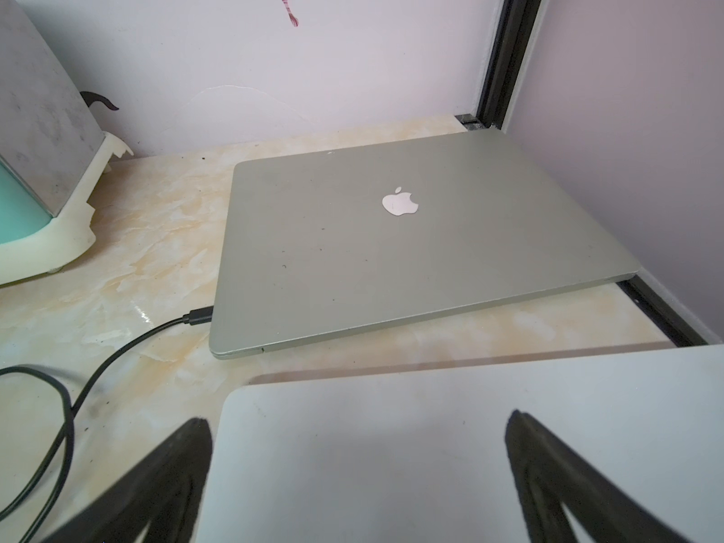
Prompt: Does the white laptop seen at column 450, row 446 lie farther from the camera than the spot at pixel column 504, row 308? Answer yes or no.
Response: No

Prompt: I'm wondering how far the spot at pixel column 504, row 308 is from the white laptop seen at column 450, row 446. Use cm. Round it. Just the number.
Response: 10

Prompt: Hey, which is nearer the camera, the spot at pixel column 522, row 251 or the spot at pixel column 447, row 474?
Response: spot at pixel column 447, row 474

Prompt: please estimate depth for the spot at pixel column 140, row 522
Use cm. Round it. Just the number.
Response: 6

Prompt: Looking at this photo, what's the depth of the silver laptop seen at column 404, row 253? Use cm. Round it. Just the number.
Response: 25

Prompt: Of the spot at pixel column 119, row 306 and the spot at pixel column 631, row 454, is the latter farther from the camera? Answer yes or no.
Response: No

